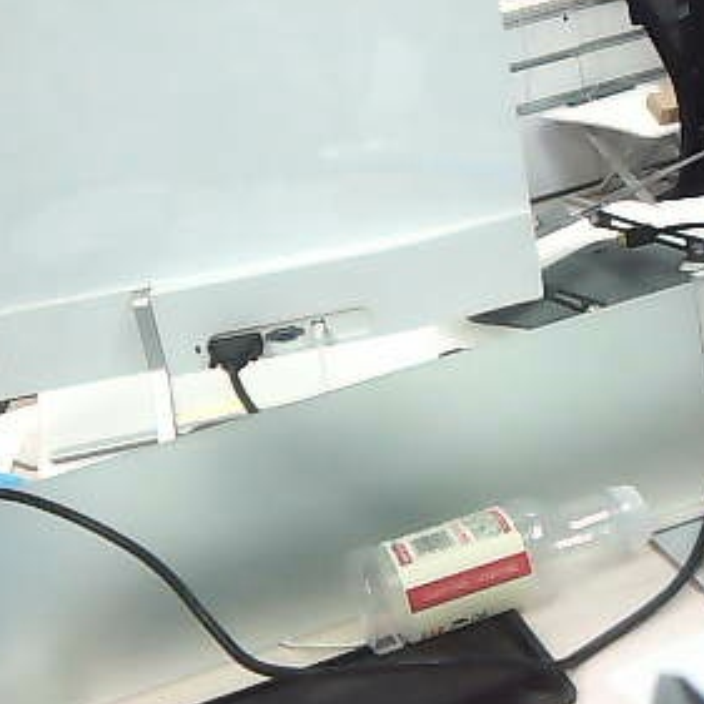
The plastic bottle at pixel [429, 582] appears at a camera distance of 71 cm.
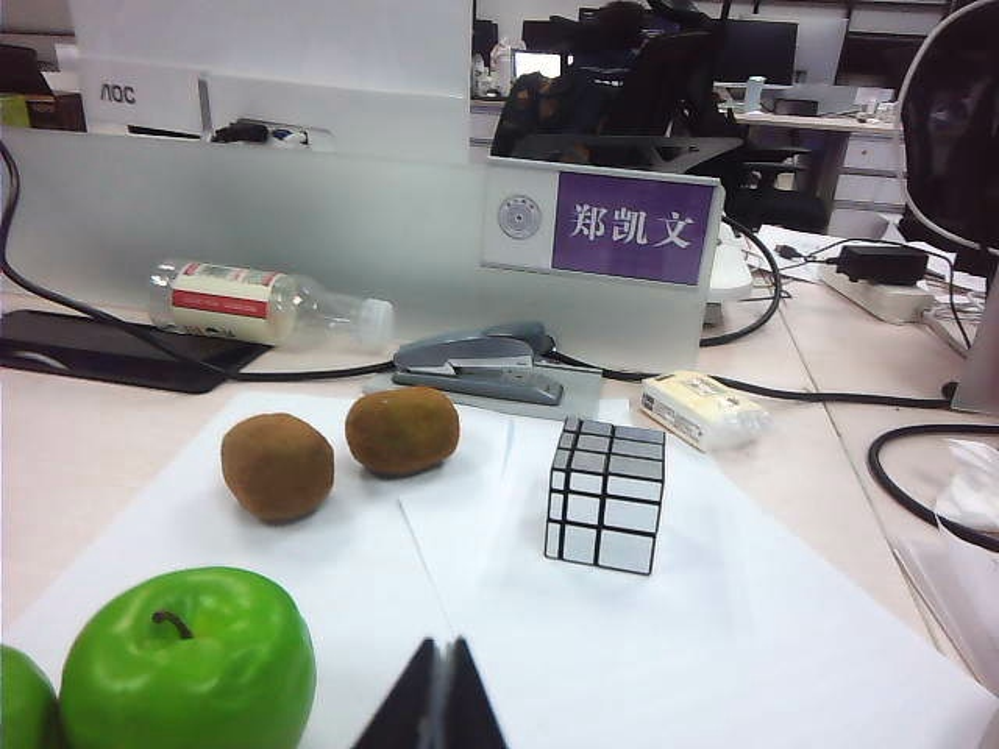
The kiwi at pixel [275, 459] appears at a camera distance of 38 cm.
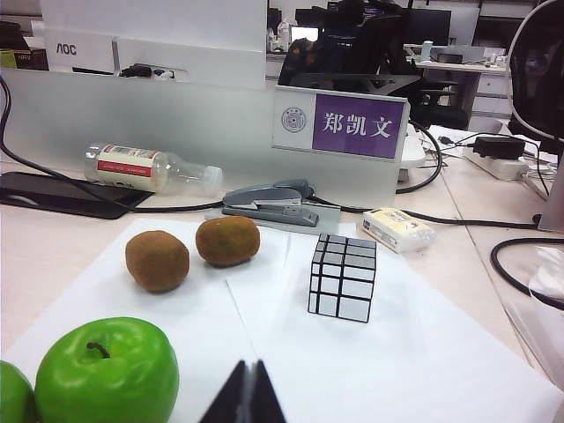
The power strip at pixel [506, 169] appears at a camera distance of 78 cm.
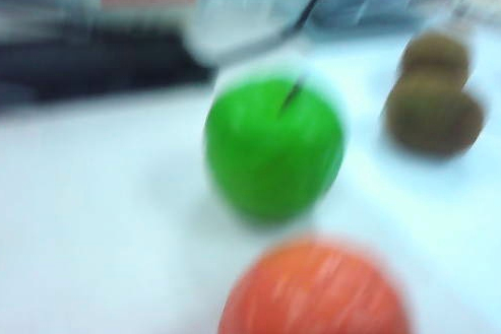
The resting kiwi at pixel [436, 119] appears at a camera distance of 31 cm.
